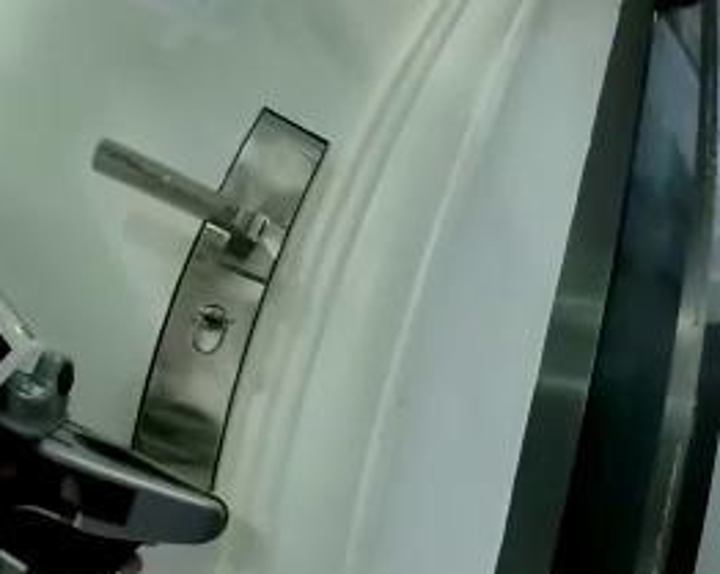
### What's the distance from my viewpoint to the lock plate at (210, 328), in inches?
14.1 inches

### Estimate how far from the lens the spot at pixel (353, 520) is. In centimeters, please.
31.8 centimeters

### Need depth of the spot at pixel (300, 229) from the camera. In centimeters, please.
40.6 centimeters

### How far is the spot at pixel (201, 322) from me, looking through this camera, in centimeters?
35.6 centimeters

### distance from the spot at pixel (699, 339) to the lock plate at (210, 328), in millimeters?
469 millimeters

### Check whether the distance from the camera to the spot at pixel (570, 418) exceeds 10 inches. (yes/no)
yes

